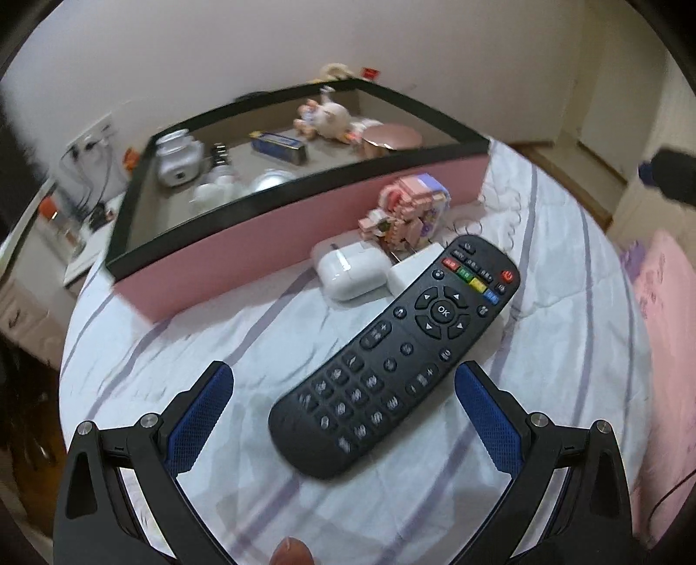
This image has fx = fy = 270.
distance camera the spot at (312, 200)
Measure in meters. A rough figure will do. Answer: 0.14 m
What's the camera's distance to the spot at (195, 431), in meters? A rough figure will do. Answer: 0.07 m
What's the distance from my viewpoint to the spot at (205, 74), in meters? A rough figure will do. Answer: 0.66 m
I need the actual distance from the spot at (166, 338) to the spot at (283, 343), not the on-screen one. Measure in meters. A rough figure will do. Answer: 0.08 m
I'd like to know the distance between the spot at (312, 200) and the spot at (334, 115). Measure in meters. A rough figure will do. Answer: 0.16 m
Which is closest to the camera between the spot at (283, 343) and the spot at (334, 115)? Answer: the spot at (283, 343)
